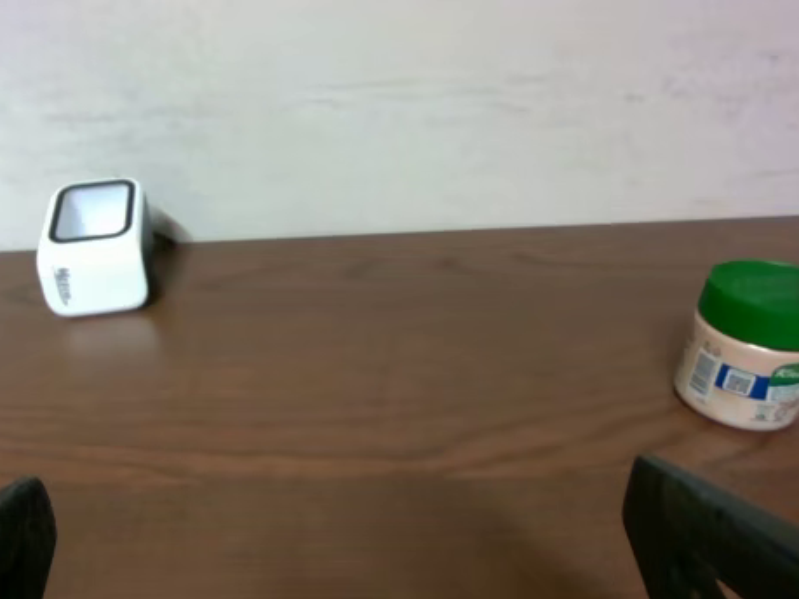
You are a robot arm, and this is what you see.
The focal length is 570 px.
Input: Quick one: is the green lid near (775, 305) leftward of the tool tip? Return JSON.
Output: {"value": false}
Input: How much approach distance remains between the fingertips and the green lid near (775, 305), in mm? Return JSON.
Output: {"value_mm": 205}
